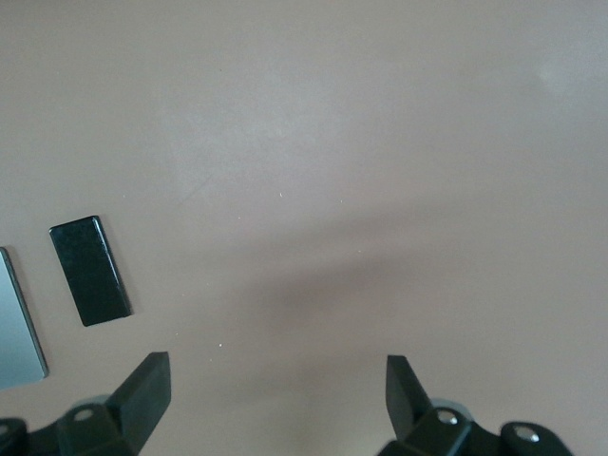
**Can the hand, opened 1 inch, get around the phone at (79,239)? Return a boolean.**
False

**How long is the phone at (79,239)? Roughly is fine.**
I'd put the phone at (79,239) at 6 inches.

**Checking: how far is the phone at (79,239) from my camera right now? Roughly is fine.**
It's 21 inches away.

